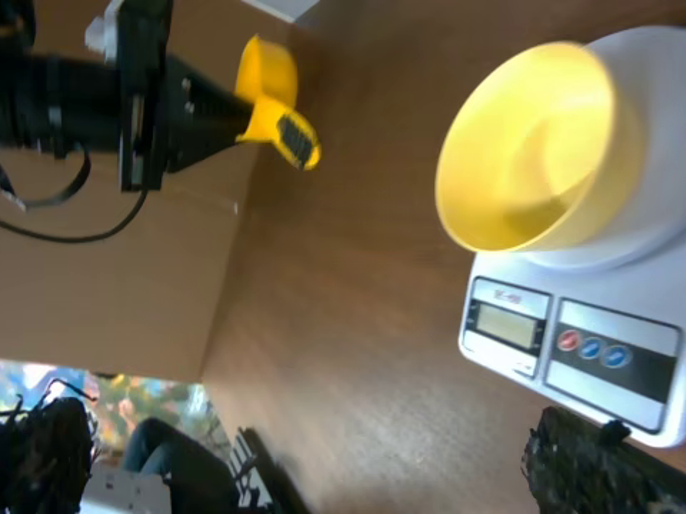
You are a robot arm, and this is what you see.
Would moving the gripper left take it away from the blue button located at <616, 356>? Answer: yep
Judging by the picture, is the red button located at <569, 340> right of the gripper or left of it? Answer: right
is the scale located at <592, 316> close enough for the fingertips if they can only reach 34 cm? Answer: yep
